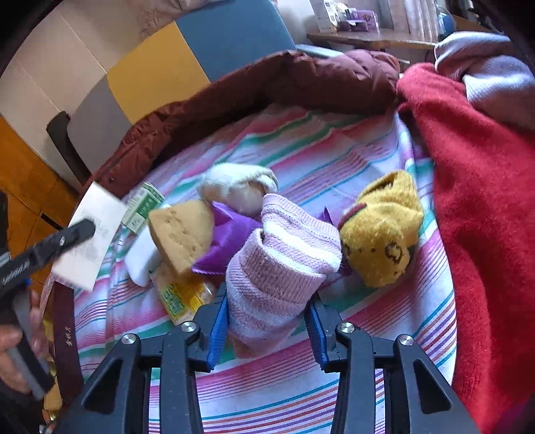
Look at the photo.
Someone says the rolled pink-and-white sock at [277, 273] is farther from the camera than the purple wrapper at [227, 237]. Are they right? -> no
If the white block at [142, 260] were shoved to the right across the picture, would it head toward the middle or the edge? -> the middle
In a copy of this image mirrored top-to-bottom, is the rolled pink-and-white sock at [277, 273] to the right or left of the yellow snack packet at [182, 294]? -> right
If they were matching objects, which would take up fewer pixels in this wrist-camera shot, the rolled pink-and-white sock at [277, 273] or the cream sock at [237, 186]? -> the cream sock
If air were blown at the yellow snack packet at [182, 294] from the photo's middle outward, which way would the yellow snack packet at [182, 294] be pushed, left or right? -> left
A robot ignoring depth compares the image sizes of the yellow sock at [381, 230] and the tan sponge wedge at [182, 233]. Would it underestimate or overestimate the true size of the yellow sock at [381, 230] relative to the tan sponge wedge at [182, 233]? -> overestimate
